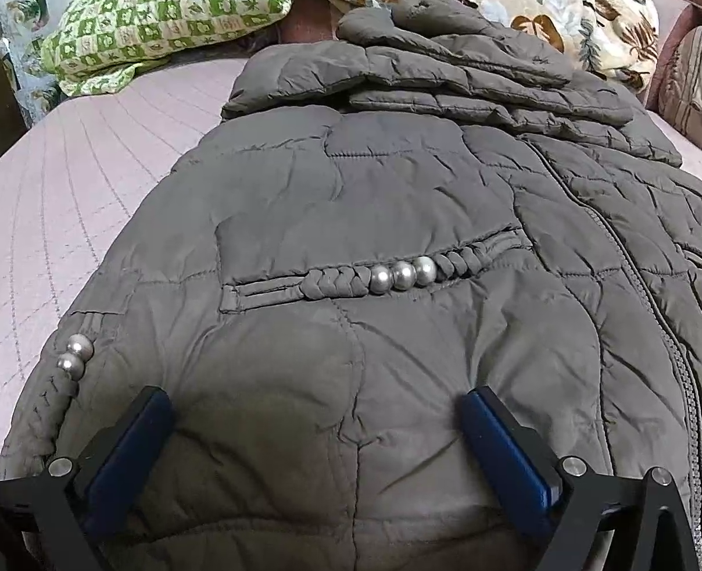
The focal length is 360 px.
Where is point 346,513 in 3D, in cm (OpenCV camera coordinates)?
(0.0, 5.8, 7.8)

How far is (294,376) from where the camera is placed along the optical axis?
0.347 feet

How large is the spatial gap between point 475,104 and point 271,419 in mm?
284

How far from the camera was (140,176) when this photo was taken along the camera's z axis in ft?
0.830

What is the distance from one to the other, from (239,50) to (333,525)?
730 millimetres

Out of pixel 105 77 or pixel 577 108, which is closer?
pixel 577 108

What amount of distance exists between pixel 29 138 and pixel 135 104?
0.256 meters

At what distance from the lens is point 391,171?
19.0 centimetres

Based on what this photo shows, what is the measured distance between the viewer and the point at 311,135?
8.70 inches

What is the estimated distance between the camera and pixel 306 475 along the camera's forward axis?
0.085 metres

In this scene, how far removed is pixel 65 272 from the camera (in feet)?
0.565

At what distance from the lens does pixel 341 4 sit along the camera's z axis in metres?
0.471

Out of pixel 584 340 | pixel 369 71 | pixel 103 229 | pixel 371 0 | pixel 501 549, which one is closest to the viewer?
pixel 501 549

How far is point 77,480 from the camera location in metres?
0.054

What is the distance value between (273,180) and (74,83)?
0.699 meters

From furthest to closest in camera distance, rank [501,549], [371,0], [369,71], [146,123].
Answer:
1. [371,0]
2. [146,123]
3. [369,71]
4. [501,549]

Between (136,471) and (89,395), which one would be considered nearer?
(136,471)

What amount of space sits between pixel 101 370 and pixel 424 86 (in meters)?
0.290

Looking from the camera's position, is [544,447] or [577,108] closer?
[544,447]

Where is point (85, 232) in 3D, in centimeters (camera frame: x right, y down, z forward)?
(-18.7, -3.8, 20.1)

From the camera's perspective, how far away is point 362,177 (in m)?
0.185

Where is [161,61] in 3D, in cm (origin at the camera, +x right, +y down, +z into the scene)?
(-35.2, -43.5, 51.6)

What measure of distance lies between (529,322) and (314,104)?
235 mm
